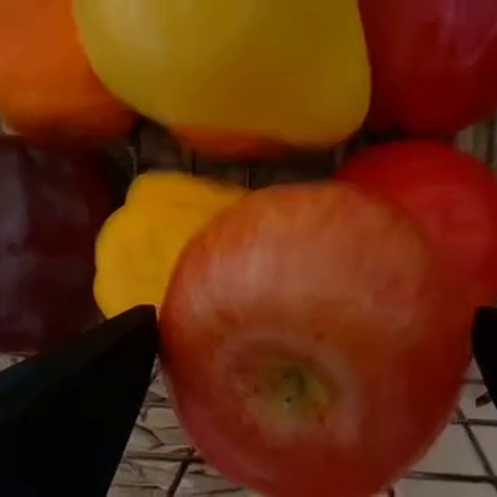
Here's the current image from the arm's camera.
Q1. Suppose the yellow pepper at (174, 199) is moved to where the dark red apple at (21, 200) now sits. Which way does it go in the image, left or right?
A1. left

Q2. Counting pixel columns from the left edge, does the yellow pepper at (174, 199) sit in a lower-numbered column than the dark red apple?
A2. no

